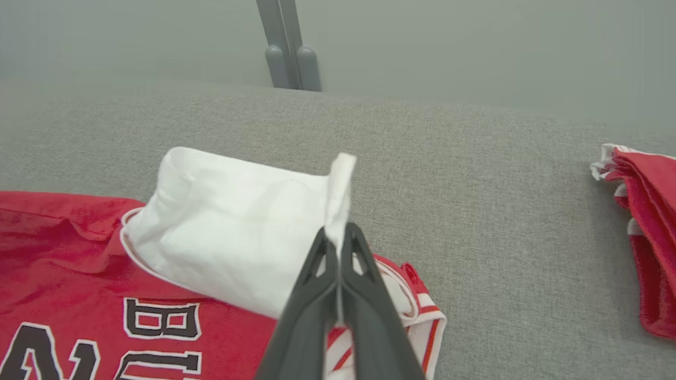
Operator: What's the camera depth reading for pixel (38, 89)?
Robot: About 0.410 m
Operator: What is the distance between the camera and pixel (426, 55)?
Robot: About 0.627 m
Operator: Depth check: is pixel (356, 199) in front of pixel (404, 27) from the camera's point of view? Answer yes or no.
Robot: Yes
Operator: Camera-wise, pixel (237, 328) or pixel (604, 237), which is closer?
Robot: Pixel (237, 328)
